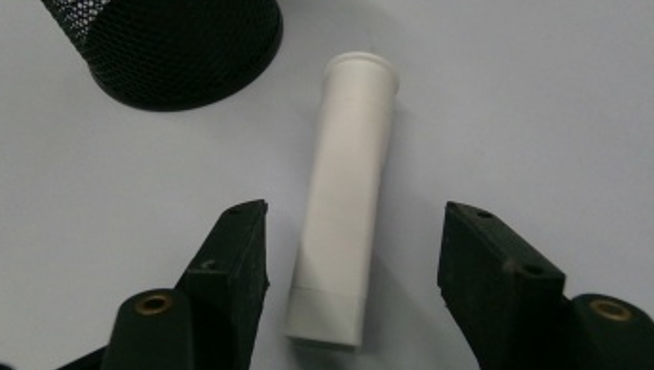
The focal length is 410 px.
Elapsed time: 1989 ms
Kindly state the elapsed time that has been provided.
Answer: The elapsed time is 1989 ms.
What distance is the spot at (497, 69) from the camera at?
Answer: about 6.5 inches
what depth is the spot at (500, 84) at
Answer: about 6.3 inches
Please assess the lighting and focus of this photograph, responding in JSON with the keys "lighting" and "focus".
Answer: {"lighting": "dim and soft", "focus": "slightly soft"}
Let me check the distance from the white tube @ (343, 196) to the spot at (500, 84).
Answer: about 3.4 inches
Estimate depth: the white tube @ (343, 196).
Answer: about 4.5 inches
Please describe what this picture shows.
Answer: The picture shows a long white tube-like object lying on a pale surface between two dark gripper fingers, with part of a black mesh container visible at the upper left.
